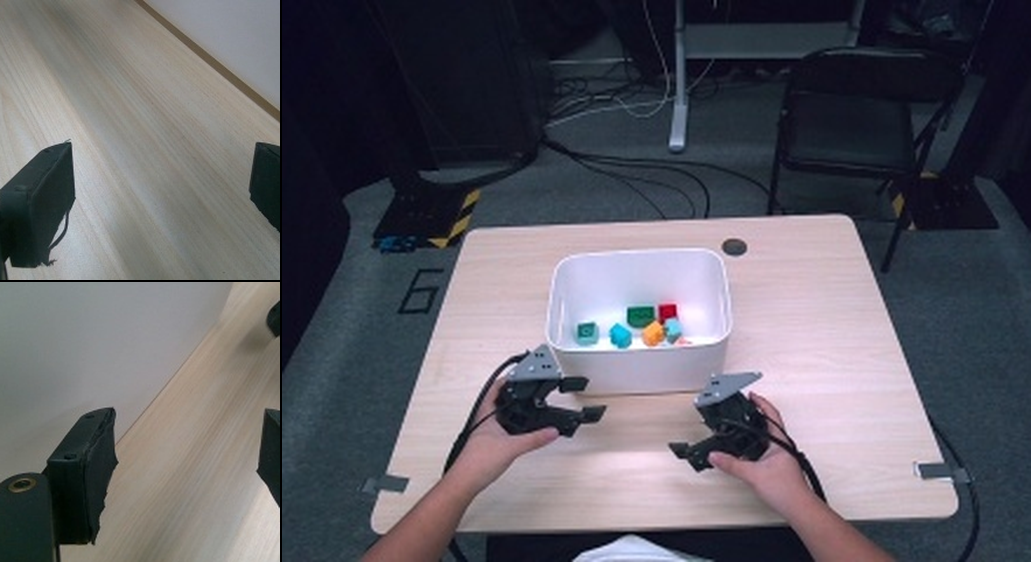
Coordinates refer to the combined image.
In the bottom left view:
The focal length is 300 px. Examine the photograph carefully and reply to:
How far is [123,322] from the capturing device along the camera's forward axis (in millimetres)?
128

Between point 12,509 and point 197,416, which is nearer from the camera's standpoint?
point 12,509

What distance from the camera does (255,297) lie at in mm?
286

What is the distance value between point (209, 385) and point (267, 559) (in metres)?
0.125

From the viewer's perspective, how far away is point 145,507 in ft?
0.575

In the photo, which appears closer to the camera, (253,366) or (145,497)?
(145,497)

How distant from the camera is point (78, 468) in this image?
0.241 feet

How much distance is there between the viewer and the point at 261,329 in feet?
0.861

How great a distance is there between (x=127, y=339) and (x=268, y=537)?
136 mm

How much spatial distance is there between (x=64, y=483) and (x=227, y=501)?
0.131m

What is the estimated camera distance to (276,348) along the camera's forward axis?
0.819 ft

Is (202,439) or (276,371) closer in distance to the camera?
(202,439)

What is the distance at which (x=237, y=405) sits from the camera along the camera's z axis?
0.216 m

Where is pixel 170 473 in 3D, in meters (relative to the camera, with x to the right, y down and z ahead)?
(0.019, 0.033, 0.186)

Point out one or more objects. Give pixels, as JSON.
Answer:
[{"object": "bin wall", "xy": [45, 342]}]

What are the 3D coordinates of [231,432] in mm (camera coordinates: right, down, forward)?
(64, 8, 204)

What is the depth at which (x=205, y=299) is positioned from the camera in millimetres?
199

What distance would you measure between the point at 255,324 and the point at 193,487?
0.172 metres
